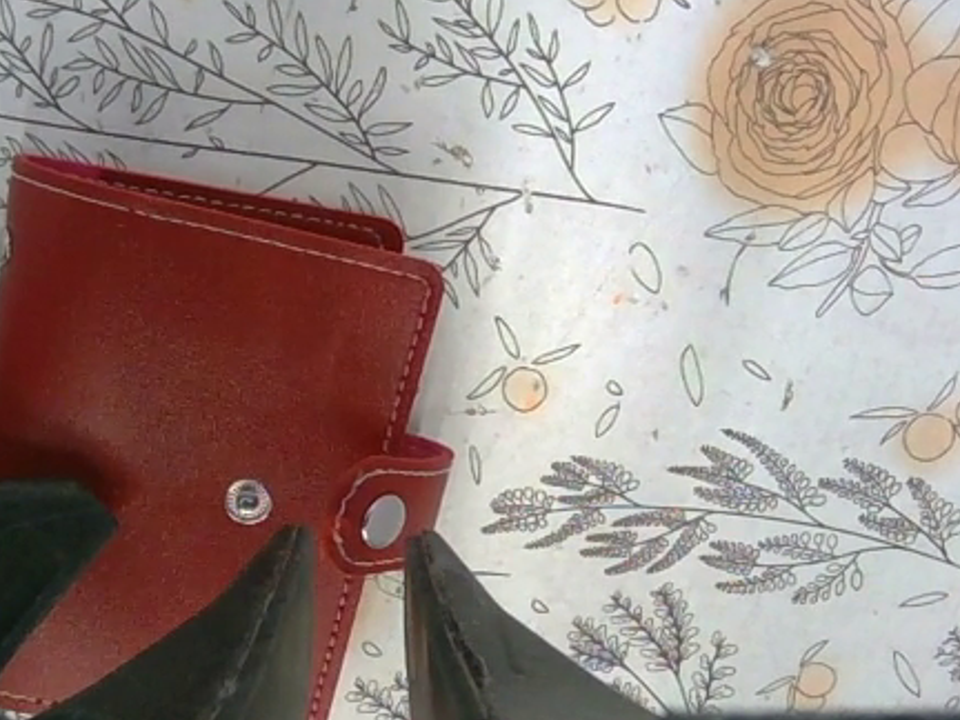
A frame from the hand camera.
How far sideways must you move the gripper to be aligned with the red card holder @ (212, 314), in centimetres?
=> Left: 2.6 cm
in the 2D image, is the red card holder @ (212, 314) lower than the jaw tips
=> No
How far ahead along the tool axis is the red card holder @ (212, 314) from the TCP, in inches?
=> About 1.7 in
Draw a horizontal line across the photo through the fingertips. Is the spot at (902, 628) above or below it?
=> Below
